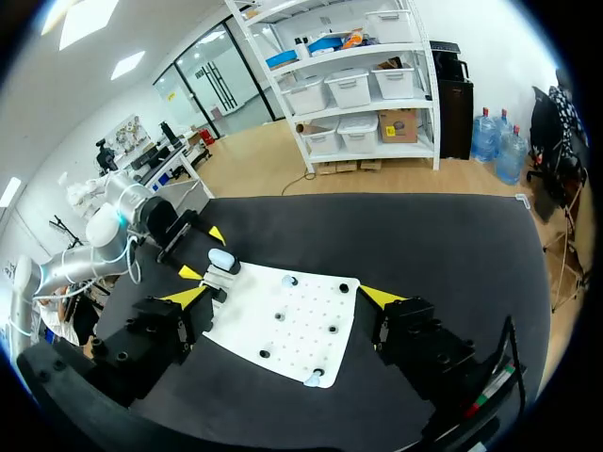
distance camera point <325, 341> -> Around 22.0 centimeters.
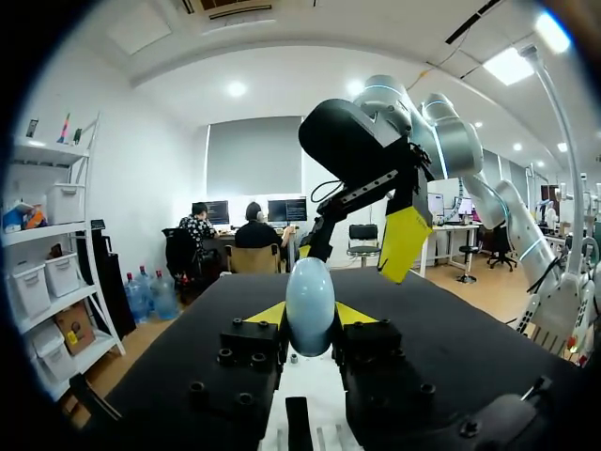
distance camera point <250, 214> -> Around 188.1 centimeters.
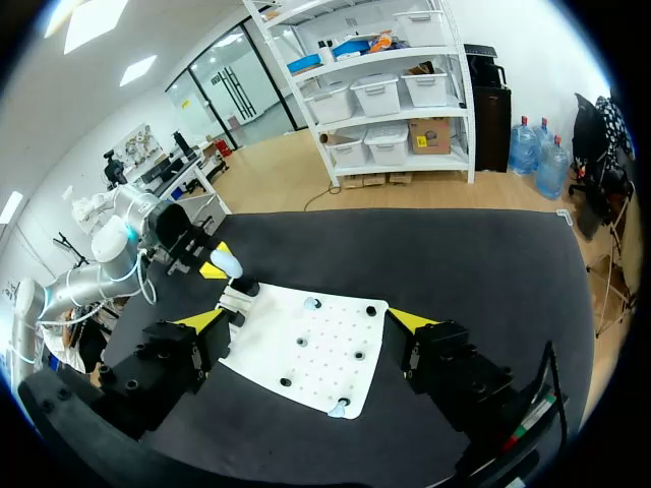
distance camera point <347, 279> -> Around 32.0 centimeters.
